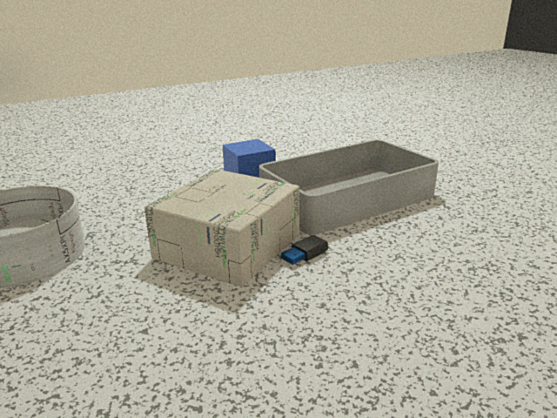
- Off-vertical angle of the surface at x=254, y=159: 0°
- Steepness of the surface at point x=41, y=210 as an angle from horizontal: 89°
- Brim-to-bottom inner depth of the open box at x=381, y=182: 1.2 inches
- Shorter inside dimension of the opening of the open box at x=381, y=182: 2.9 inches
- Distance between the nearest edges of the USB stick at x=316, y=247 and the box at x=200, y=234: 0.2 inches
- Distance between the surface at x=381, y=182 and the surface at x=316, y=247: 3.5 inches
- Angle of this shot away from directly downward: 65°
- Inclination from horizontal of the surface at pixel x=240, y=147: 0°
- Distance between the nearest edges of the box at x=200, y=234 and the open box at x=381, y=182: 0.2 inches
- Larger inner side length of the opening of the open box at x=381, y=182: 5.2 inches
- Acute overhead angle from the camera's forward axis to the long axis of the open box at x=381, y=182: 59°
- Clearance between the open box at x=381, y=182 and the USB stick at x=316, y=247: 0.5 inches
